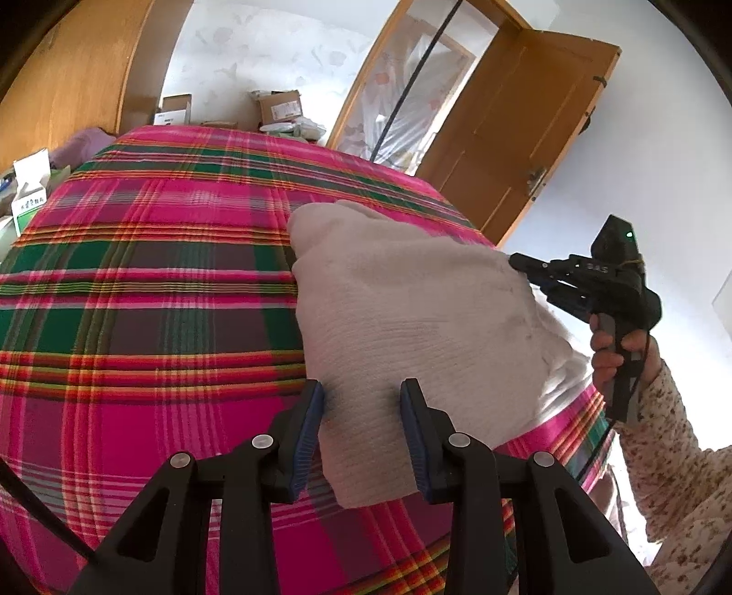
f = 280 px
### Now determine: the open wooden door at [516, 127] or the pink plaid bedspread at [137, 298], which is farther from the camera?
open wooden door

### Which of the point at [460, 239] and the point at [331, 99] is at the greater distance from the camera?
point at [331, 99]

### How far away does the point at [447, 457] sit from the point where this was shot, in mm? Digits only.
74

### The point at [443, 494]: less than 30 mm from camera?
nope

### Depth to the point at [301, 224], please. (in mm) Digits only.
218

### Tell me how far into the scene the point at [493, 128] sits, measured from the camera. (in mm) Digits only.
1297

